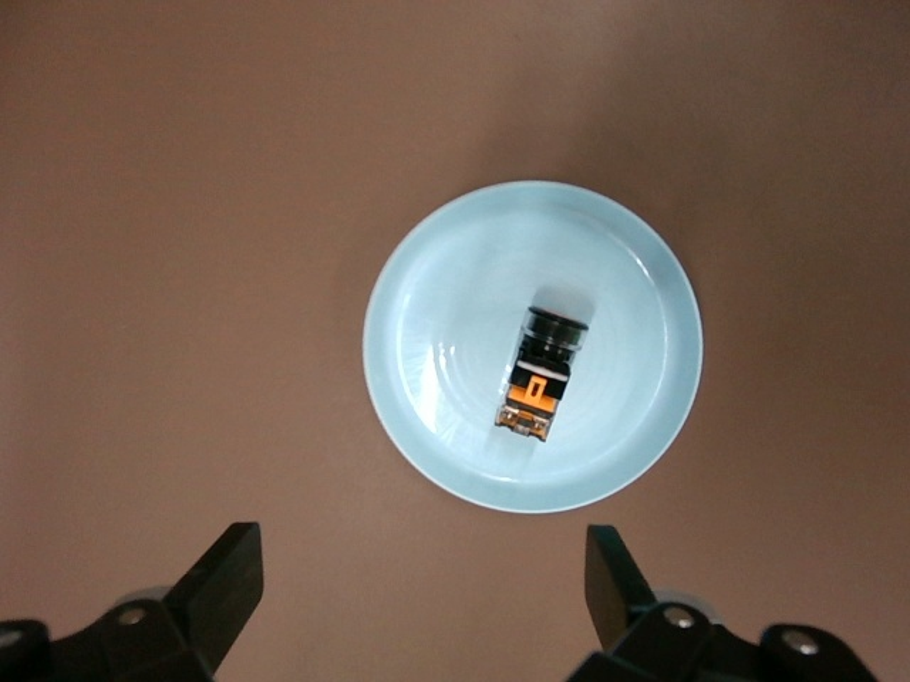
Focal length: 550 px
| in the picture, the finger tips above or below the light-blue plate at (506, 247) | Below. |
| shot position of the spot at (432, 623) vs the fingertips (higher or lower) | Lower. |
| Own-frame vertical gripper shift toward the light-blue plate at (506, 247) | Up. |
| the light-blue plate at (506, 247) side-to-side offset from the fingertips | Right: 0.036 m. |
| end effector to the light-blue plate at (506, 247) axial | 0.152 m. |
